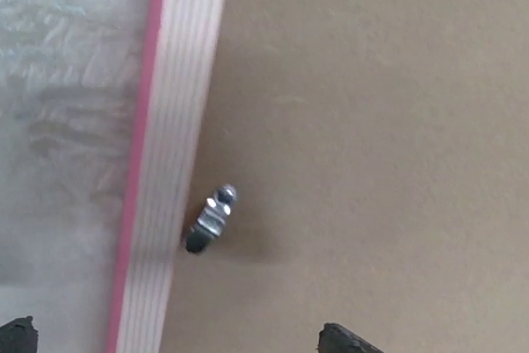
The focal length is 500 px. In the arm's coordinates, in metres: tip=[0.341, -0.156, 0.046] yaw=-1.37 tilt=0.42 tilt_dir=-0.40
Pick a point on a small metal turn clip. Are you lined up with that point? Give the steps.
Small metal turn clip: pixel (206, 229)
Going straight down, the gripper lands at: (159, 278)
Gap right in the image ≈ 0.015 m
Gap up in the image ≈ 0.020 m
Image right, in the arm's axes = (cos(yaw), sin(yaw)) = (cos(-1.37), sin(-1.37)) = (0.199, -0.980)
Image up, in the arm's axes = (-sin(yaw), cos(yaw)) = (0.980, 0.199)
Move = gap right · image right + gap up · image up = 0.015 · (0.199, -0.980) + 0.020 · (0.980, 0.199) = (0.023, -0.011) m
Goal = tip + move = (0.341, -0.156) + (0.023, -0.011) = (0.364, -0.167) m
Distance to move = √(0.023² + (-0.011)²) = 0.025 m
Lined up (within 0.02 m)? 0.025 ≥ 0.02, so no
